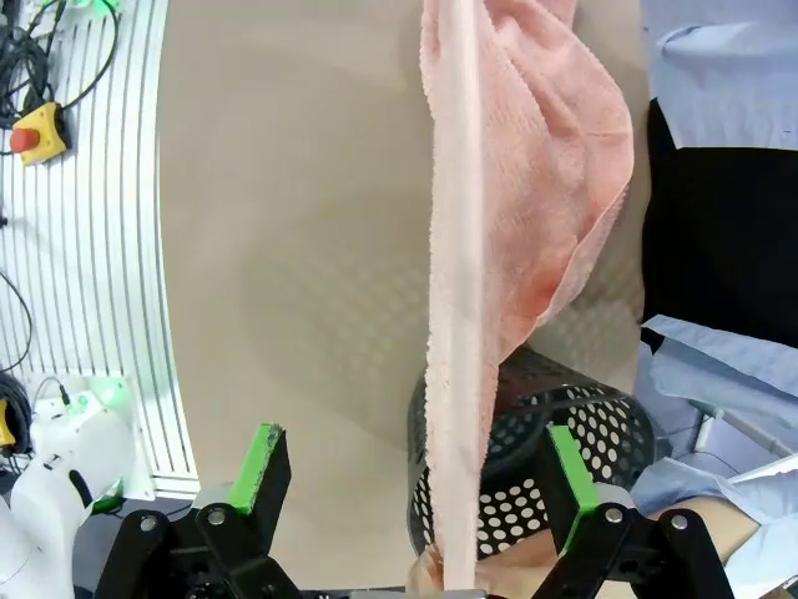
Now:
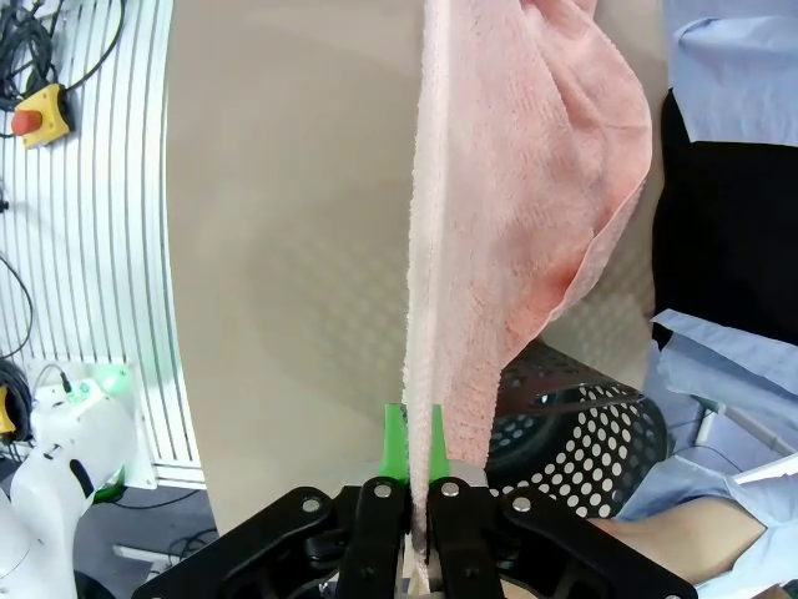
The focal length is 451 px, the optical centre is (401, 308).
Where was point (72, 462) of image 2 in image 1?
[72, 472]
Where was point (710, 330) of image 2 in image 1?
[700, 333]
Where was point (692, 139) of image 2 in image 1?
[678, 145]
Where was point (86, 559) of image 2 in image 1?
[85, 569]
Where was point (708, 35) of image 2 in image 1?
[690, 43]
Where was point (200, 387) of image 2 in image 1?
[195, 398]
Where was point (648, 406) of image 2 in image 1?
[635, 408]
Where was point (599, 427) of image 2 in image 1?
[588, 431]
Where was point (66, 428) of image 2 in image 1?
[65, 439]
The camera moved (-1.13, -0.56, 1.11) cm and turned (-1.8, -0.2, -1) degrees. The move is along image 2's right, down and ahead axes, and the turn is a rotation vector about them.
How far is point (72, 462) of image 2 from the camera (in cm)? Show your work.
In image 1: (72, 472)
Lens distortion: too large to triangulate
Estimated depth ≈ 46.8 cm
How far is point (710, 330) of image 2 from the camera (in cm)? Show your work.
In image 1: (700, 333)
Lens distortion: too large to triangulate
Estimated depth ≈ 41.7 cm
